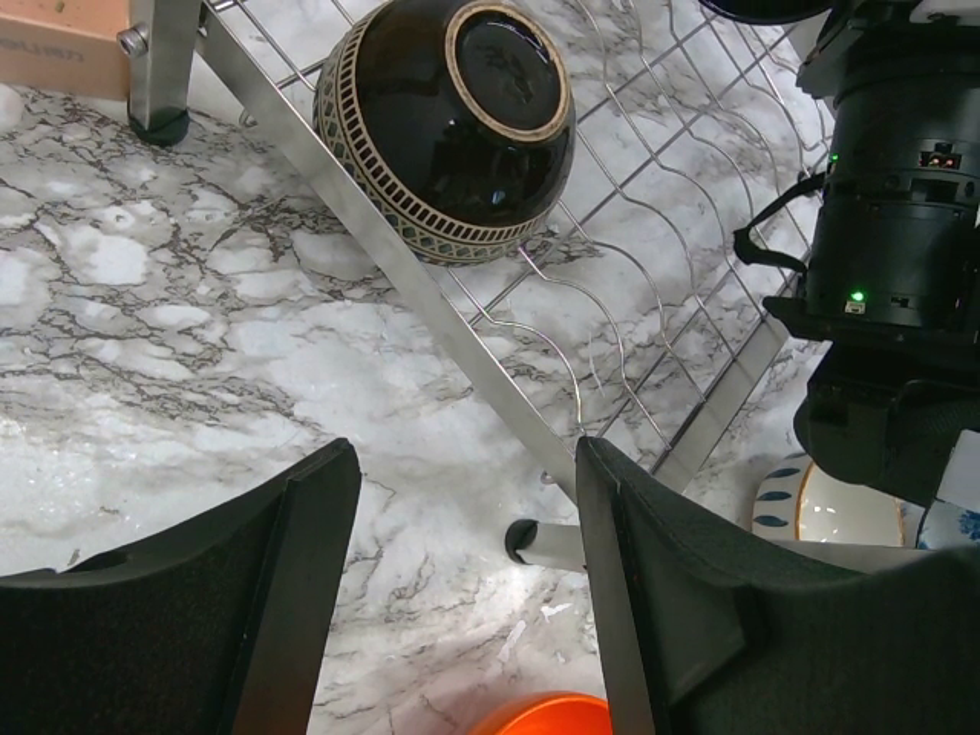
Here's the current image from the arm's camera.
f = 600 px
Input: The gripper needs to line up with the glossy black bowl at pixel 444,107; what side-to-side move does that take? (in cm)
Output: Left 1 cm.
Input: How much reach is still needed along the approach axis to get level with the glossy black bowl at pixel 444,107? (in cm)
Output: Around 12 cm.
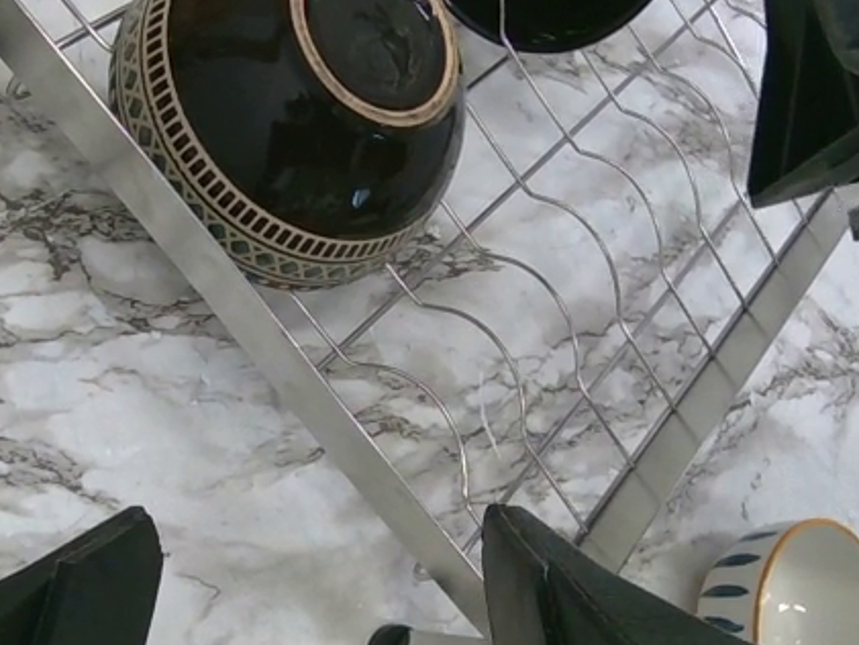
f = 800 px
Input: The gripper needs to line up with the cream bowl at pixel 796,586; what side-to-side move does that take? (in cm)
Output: Right 23 cm.
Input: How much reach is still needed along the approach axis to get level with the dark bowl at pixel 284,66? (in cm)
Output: Around 12 cm.
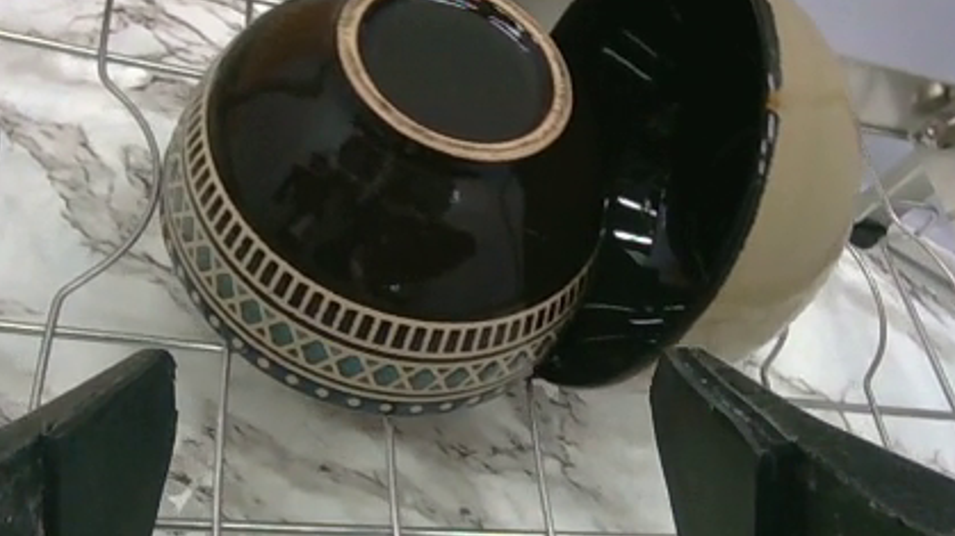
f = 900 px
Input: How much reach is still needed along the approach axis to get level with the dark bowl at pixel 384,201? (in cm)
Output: Around 4 cm.
